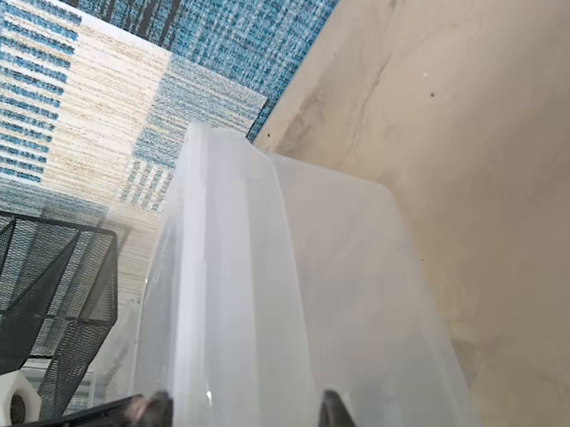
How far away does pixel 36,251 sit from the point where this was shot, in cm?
54.8

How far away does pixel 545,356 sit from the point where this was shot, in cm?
17.4

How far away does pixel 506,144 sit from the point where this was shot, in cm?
20.5

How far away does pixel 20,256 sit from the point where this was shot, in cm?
54.8

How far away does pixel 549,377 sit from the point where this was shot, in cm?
17.2

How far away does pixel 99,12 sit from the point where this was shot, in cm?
36.2

